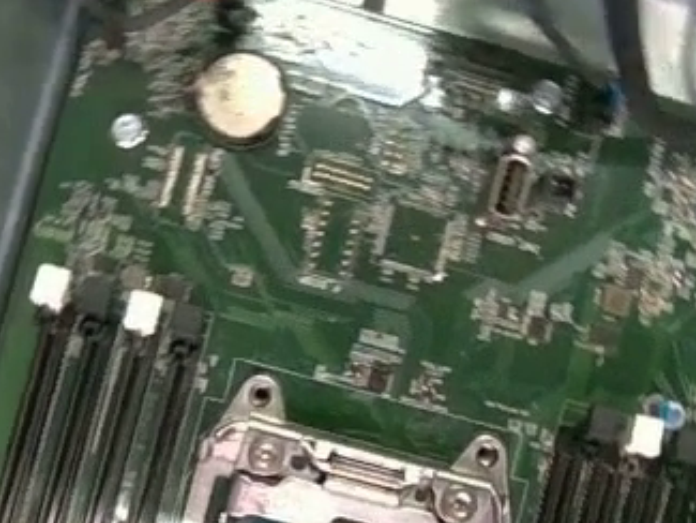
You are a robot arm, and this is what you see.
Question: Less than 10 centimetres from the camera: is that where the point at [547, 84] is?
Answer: no

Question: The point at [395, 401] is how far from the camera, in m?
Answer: 0.204

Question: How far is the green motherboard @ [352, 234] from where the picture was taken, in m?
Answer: 0.206

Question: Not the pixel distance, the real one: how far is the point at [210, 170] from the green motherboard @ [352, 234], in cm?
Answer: 3.7

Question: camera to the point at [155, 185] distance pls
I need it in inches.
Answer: 8.0

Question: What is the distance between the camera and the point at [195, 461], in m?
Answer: 0.197

